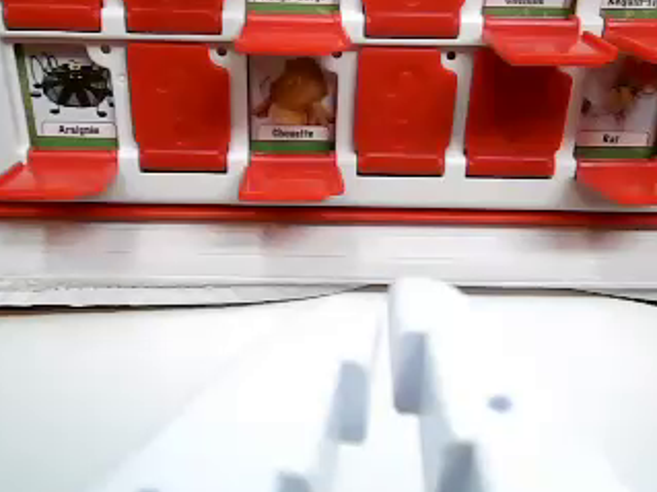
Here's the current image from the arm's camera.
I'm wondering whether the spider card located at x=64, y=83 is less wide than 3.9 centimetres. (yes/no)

yes

